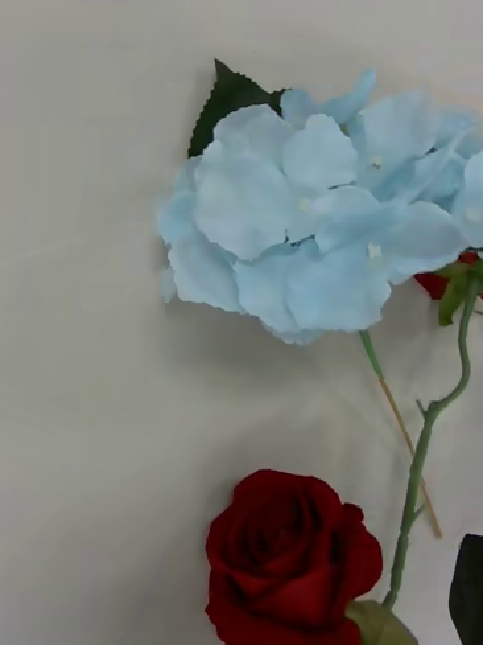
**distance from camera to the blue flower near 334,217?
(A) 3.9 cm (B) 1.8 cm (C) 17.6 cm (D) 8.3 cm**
(C)

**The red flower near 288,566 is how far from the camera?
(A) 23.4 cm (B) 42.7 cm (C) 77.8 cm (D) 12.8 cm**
(A)

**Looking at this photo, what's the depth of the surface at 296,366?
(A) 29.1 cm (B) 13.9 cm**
(A)

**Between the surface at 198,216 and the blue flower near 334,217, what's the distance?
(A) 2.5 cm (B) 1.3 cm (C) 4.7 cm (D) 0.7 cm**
(C)

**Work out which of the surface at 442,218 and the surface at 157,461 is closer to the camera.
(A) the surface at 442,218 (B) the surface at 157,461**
(A)

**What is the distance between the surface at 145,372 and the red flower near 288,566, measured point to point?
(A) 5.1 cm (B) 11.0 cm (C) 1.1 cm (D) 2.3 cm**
(B)

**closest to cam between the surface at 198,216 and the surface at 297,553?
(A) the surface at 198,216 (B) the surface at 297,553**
(A)

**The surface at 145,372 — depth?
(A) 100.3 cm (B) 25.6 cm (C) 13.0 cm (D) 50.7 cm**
(B)

